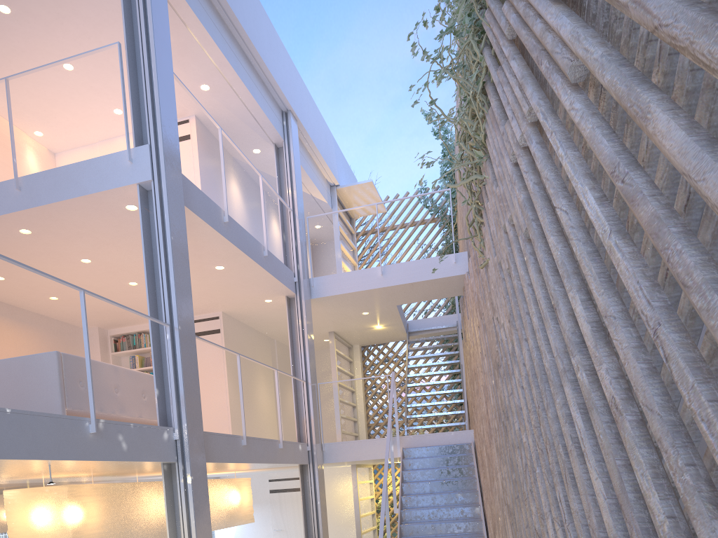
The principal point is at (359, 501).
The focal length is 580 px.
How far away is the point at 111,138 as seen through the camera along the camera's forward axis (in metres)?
4.26

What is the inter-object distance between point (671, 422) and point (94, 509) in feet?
10.9

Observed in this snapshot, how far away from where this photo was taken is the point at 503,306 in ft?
6.29

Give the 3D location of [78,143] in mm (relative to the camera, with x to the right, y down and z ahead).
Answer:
(-2088, -2667, 4299)

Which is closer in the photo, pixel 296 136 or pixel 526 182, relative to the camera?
pixel 526 182

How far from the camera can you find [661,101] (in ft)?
1.90

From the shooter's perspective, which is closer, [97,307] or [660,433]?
[660,433]

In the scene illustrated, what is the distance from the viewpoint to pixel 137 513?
372cm

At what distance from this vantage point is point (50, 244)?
3309mm

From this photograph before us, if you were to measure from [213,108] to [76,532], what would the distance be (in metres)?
3.07

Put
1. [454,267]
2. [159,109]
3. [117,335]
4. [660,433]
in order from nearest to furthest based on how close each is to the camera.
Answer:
[660,433], [159,109], [454,267], [117,335]

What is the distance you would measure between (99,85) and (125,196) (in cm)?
155

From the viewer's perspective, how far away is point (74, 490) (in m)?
3.21

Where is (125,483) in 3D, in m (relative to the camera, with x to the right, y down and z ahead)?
(-1.47, -0.11, 3.63)

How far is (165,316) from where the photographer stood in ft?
9.02

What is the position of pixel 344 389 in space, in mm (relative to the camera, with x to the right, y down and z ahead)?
(-152, -1171, 6085)

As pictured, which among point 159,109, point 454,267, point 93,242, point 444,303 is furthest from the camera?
point 444,303

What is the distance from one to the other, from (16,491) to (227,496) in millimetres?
1841

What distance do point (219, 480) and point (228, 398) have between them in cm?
69

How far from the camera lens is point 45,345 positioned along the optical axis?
4558mm

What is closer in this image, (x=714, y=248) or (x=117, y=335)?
(x=714, y=248)

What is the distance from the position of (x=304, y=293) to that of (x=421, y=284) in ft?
3.00

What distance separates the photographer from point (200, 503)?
282 centimetres
